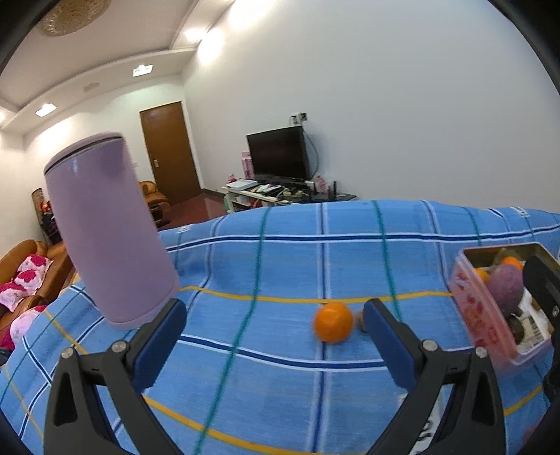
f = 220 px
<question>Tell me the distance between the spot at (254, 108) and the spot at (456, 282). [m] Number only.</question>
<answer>2.36</answer>
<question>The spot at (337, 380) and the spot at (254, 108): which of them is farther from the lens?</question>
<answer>spot at (254, 108)</answer>
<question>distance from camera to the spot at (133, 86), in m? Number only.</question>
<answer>2.69</answer>
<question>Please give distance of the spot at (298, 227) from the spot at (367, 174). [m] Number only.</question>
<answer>1.31</answer>
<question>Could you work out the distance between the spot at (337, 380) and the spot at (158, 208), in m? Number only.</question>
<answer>3.29</answer>
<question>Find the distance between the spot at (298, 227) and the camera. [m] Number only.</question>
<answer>0.28</answer>
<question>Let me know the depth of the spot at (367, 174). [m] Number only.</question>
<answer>1.35</answer>
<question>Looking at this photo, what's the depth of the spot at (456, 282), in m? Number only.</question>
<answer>0.17</answer>
